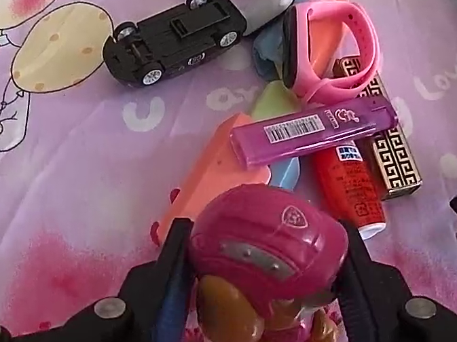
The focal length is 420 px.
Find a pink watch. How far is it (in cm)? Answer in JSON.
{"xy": [312, 90], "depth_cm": 19.0}
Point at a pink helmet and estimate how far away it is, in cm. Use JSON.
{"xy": [259, 237], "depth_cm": 8.9}
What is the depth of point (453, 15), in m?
0.276
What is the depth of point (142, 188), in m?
0.182
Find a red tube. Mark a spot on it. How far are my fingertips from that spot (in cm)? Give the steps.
Where the fingertips would meet: pixel (258, 233), depth ~ 13.1 cm
Red tube: pixel (346, 185), depth ~ 18.1 cm
Ahead = object depth - fingertip depth = 18.1 - 13.1 = 5.0 cm
Right of the fingertips ~ 3.9 cm
Down from the fingertips ~ -0.8 cm
Straight-line distance = sqrt(ahead**2 + right**2 + down**2) = sqrt(5.0**2 + 3.9**2 + (-0.8)**2) = 6.4 cm
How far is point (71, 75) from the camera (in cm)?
21.0
